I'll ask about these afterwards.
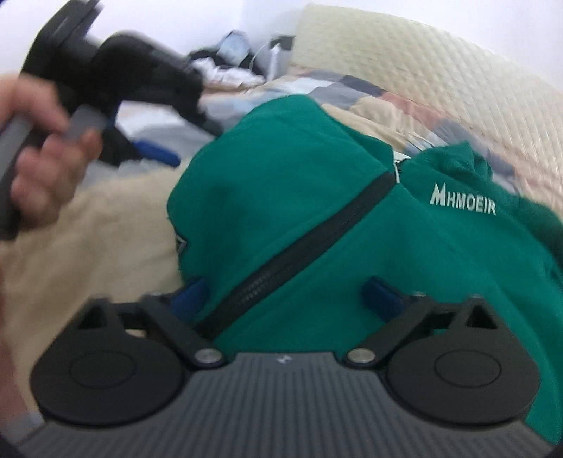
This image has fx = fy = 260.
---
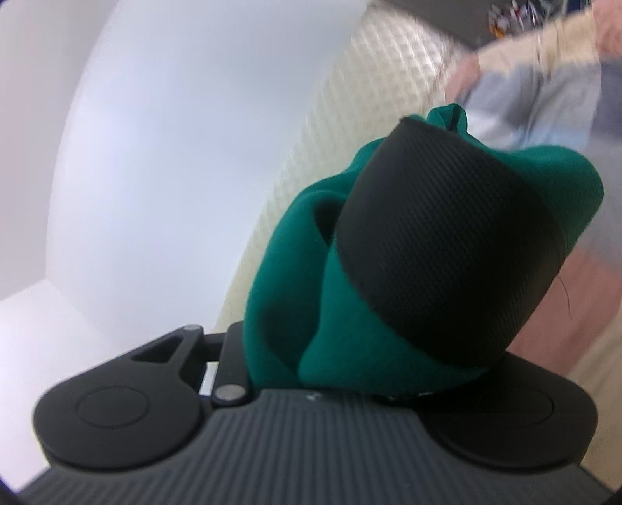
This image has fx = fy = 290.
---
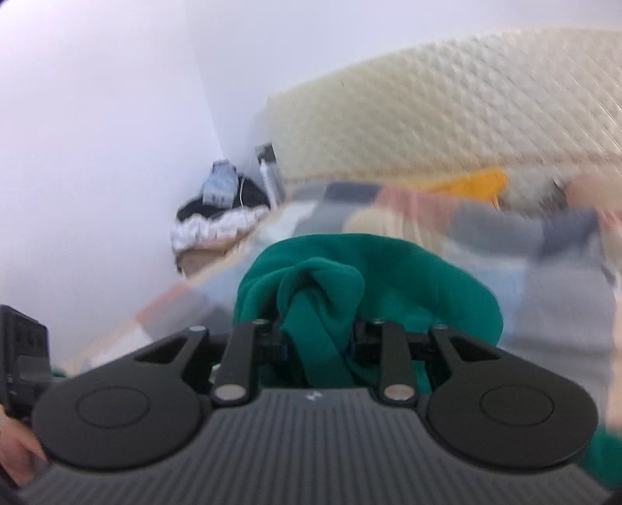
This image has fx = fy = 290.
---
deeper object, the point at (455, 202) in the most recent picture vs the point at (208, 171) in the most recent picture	the point at (208, 171) in the most recent picture
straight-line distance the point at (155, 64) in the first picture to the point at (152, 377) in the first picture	194 mm
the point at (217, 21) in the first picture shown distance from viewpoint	1142 mm
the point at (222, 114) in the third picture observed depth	1358 mm
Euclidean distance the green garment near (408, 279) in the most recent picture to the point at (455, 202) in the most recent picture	389 mm
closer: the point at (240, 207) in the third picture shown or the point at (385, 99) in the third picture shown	the point at (385, 99) in the third picture shown
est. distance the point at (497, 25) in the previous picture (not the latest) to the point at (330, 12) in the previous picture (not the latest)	735 mm
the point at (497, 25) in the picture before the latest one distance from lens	770 mm
